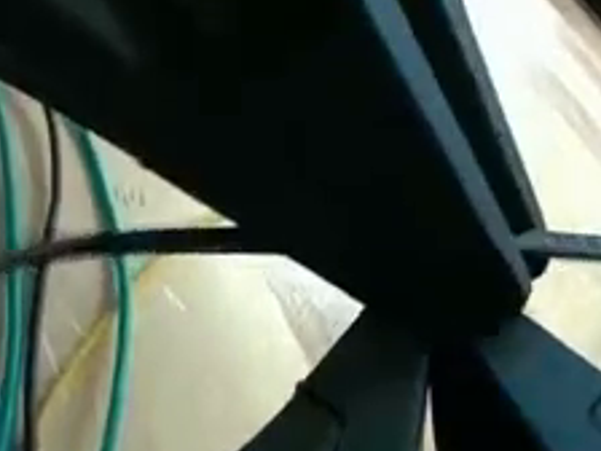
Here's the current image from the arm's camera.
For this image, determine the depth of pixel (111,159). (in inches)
8.9in

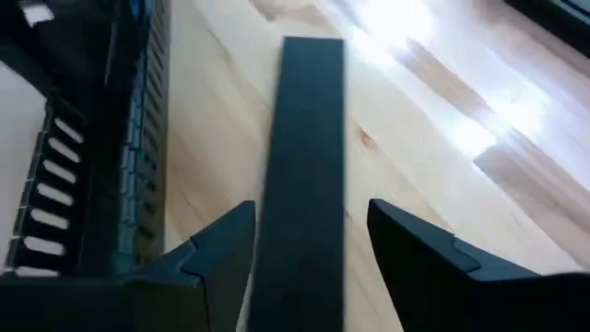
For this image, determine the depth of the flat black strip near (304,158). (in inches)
7.8in

